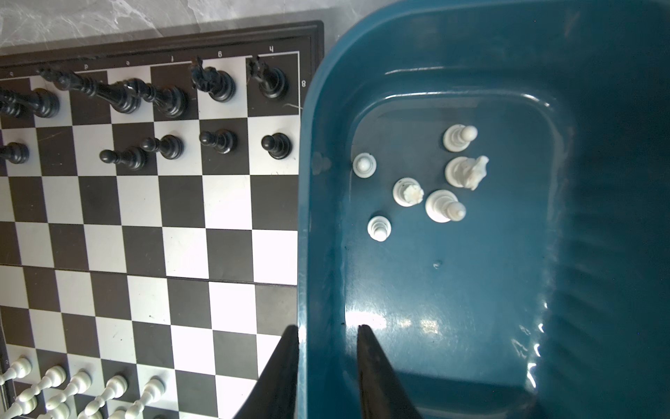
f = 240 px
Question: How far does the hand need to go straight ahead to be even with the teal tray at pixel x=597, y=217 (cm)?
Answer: ~4.8cm

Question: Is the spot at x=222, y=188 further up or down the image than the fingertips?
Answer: up

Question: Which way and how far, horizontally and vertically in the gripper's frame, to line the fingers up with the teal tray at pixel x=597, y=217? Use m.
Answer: 0.149m to the right; 0.023m up

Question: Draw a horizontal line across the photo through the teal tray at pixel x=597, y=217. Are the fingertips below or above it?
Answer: below

